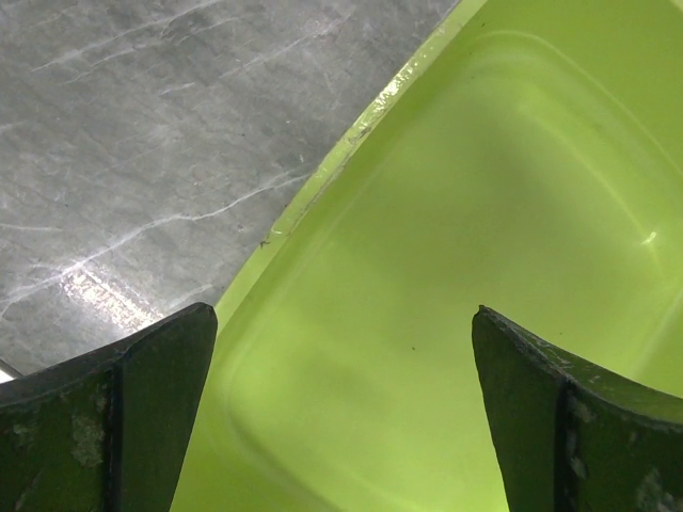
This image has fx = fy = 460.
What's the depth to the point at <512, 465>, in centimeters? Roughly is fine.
11cm
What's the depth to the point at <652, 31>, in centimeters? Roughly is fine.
23cm
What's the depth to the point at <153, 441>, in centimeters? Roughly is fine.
11cm
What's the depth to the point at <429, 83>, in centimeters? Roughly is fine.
27cm
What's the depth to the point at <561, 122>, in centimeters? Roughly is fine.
29cm
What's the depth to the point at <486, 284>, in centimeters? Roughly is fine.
29cm
